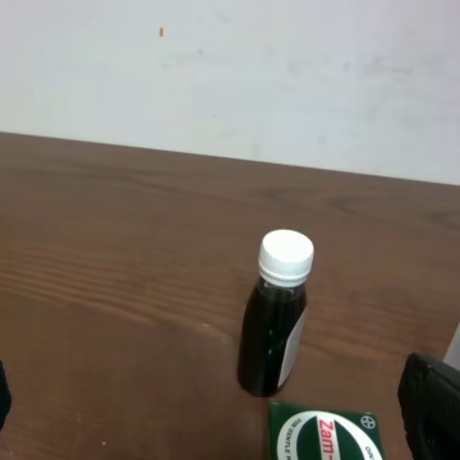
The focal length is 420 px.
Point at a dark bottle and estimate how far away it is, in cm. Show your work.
Position in the image: (275, 308)
Edges: (247, 306), (303, 320)
Size in the image = sqrt((303 - 247)^2 + (320 - 306)^2) = 58 px
Real size: about 3.4 cm
Depth = focal length * real size / size in the image = 420 * 3.4 / 58 = 24.6 cm
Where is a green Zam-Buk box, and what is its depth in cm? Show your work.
Position in the image: (312, 435)
Edges: (270, 430), (377, 430)
Size in the image = 377 - 270 = 107 px
Real size: about 6.1 cm
Depth = focal length * real size / size in the image = 420 * 6.1 / 107 = 23.9 cm
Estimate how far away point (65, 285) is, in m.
0.371
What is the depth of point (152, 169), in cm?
58.1
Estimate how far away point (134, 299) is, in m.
0.357
